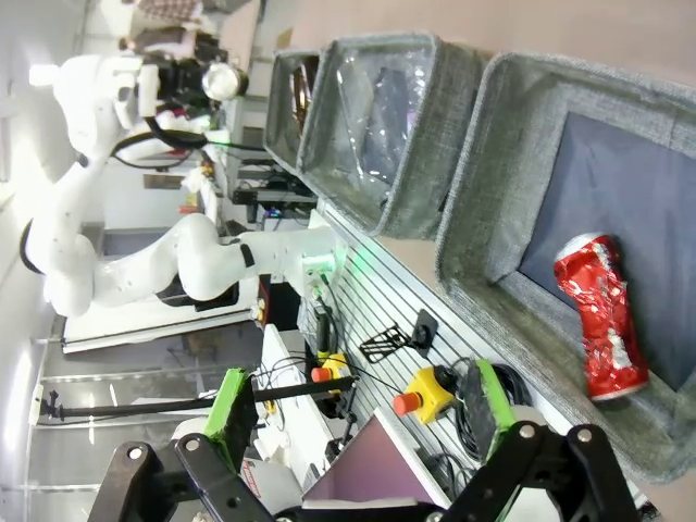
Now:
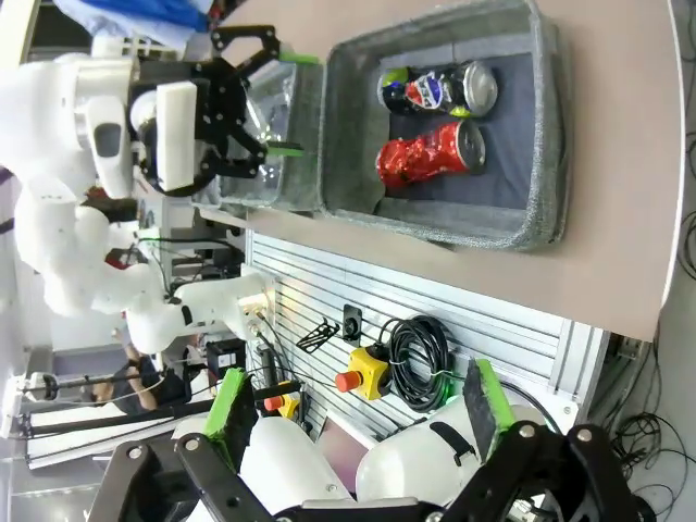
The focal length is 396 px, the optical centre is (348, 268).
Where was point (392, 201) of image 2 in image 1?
[519, 283]
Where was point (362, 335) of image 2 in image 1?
[432, 349]
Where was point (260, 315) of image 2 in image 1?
[324, 278]
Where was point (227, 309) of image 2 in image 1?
[290, 264]
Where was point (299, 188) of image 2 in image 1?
[407, 223]
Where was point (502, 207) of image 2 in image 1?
[655, 372]
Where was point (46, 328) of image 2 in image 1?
[99, 209]
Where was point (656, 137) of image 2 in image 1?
out of view
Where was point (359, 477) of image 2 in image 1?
out of view
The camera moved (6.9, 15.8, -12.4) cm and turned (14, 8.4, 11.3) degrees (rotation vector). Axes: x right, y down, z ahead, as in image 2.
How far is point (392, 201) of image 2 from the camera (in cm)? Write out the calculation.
In image 1: (519, 283)
Lens distortion: too large to triangulate
Estimated depth ~ 49.6 cm
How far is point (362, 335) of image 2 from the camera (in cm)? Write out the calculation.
In image 1: (432, 349)
Lens distortion: small
Without the rotation = (432, 349) rotated by (-14, -8.4, -11.3) degrees = (402, 440)
Disparity in y = 440 - 335 = 105 px
Pixels from centre = 440 - 268 = 172 px
Depth = (focal length * move down - pixels from centre * move ahead) / disparity = (396 * 15.8 - 172 * (-12.4)) / 105 = (6256.8 - (-2132.8)) / 105 = 8389.6 / 105 = 79.9 cm
